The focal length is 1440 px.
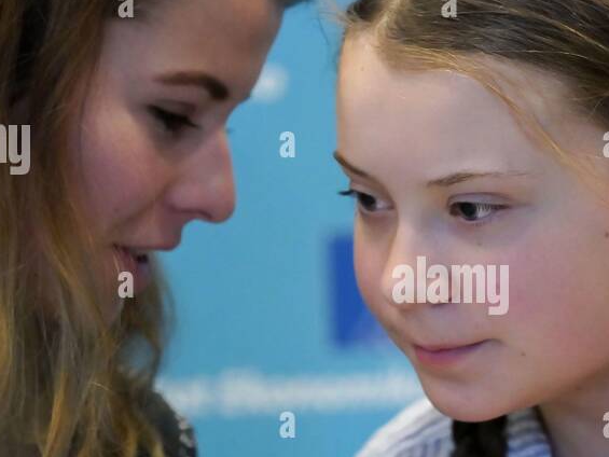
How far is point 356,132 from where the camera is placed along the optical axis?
103 centimetres

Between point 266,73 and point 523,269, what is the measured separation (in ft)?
0.85

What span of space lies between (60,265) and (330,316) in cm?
20

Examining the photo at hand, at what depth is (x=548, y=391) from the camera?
1027 mm

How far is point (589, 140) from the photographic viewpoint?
978 millimetres

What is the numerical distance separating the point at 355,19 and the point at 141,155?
0.64 feet

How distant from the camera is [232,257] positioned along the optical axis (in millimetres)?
1115

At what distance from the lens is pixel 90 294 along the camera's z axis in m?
1.11

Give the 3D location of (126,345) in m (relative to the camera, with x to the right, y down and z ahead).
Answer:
(-0.14, 0.09, 1.14)

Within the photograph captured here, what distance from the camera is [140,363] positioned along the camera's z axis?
3.75 ft

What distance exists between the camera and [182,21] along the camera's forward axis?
3.61 ft

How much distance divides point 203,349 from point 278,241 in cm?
10

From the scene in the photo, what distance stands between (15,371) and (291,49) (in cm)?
32

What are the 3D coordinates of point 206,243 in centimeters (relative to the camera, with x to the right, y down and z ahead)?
(-7, 1, 112)

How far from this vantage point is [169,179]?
1120 millimetres

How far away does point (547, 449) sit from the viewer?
1.10 m

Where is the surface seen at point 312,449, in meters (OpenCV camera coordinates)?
(0.01, 0.17, 1.10)

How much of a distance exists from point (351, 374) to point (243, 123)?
21 cm
